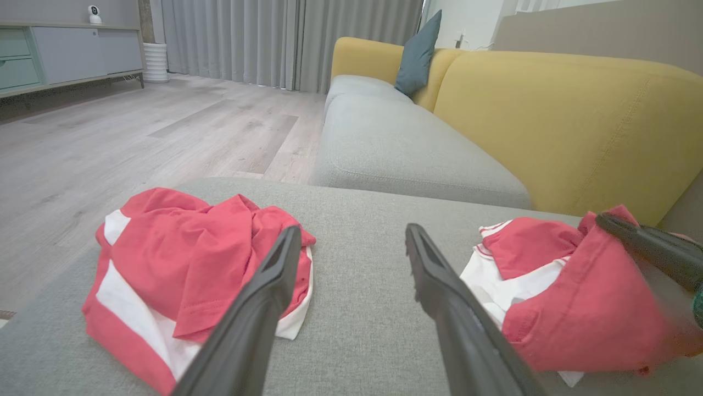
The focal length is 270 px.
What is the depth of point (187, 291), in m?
0.194
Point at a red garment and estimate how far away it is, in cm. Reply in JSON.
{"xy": [594, 326], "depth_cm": 17.6}
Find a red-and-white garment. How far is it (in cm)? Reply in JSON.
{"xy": [187, 246], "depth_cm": 21.9}
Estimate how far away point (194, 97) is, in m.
2.352
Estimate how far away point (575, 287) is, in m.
0.196
